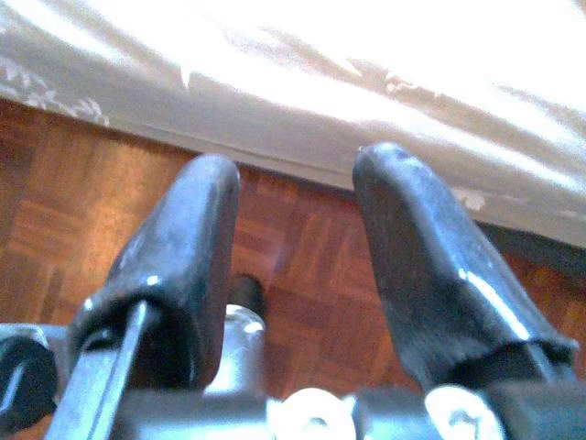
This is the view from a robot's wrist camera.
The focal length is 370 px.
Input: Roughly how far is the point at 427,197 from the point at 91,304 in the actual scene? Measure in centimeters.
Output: 6.2 cm
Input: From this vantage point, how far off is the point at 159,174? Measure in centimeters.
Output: 69.6 cm
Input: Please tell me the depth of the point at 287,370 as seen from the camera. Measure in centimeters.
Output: 69.6 cm
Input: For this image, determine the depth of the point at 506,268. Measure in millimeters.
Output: 61 mm
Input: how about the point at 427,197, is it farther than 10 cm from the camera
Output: no
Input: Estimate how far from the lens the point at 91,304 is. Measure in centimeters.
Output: 6.2 cm
